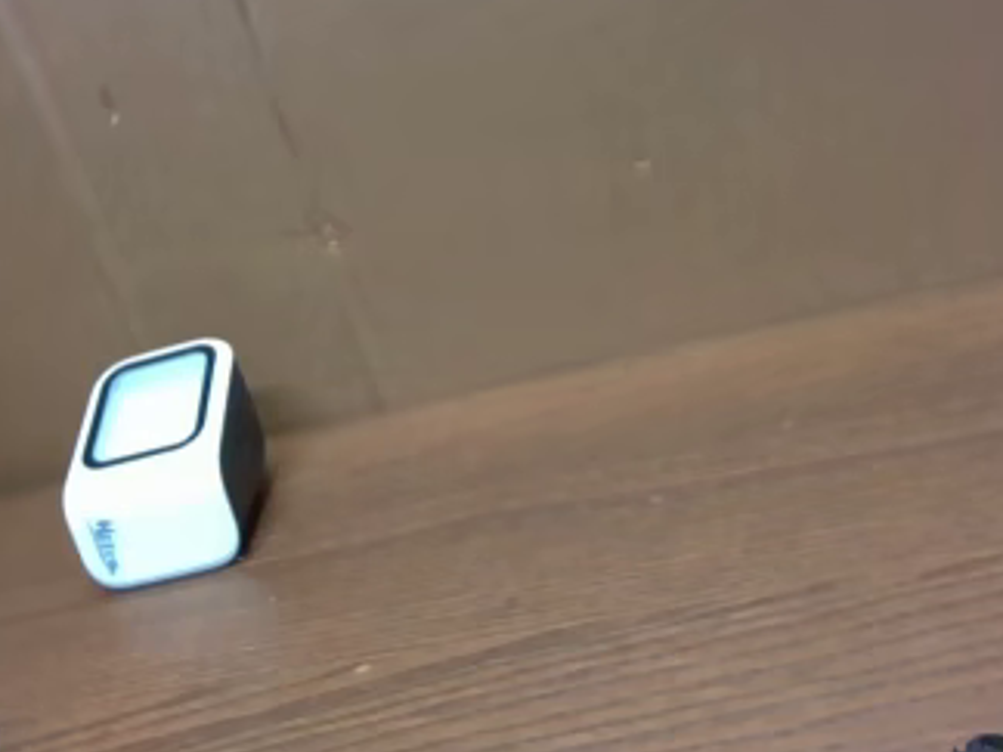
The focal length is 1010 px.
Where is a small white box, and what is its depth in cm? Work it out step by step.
Location: (162, 484)
Endpoints: (67, 488), (263, 439)
Span in the image = √((263 − 67)² + (488 − 439)²) = 202 px
Actual span ≈ 11.1 cm
Distance = focal length × actual span ÷ span in the image = 1010 × 11.1 ÷ 202 = 55.5 cm
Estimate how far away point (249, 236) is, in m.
0.629
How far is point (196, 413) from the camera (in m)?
0.551
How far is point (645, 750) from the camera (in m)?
0.345
